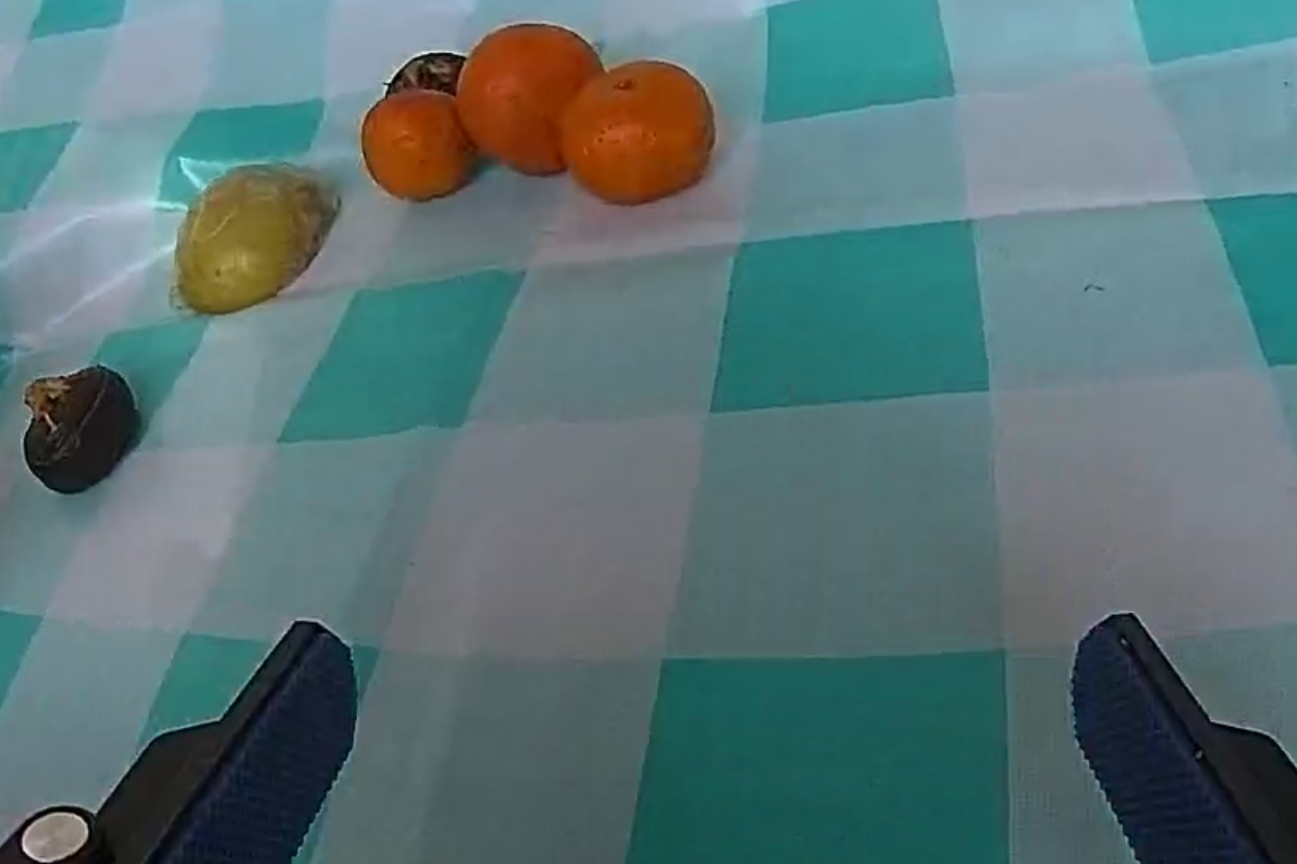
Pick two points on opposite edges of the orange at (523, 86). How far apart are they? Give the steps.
Physical size ≈ 4.1 cm
Endpoints: (497, 159), (547, 24)
Size in pixels = √((547 - 497)² + (159 - 24)²) = 144 px
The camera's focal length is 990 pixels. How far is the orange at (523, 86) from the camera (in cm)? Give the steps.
Depth = focal length · physical size / size in pixels = 990 · 4.1 / 144 = 28.2 cm
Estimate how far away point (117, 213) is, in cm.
31.0
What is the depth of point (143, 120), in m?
0.336
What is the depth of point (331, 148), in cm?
33.3
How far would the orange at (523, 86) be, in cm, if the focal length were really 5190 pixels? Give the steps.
Depth = focal length · physical size / size in pixels = 5190 · 4.1 / 144 = 147.8 cm
